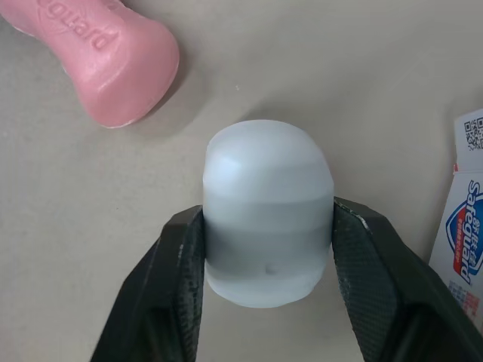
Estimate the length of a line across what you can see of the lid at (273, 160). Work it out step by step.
Physical size ~ 3.9 cm
Edge pixels: (206, 163), (324, 159)
Apparent size = sqrt((324 - 206)**2 + (163 - 159)**2) = 118 px
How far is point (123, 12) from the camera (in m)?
0.109
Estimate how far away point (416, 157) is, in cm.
10.6
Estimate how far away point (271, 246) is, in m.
0.084
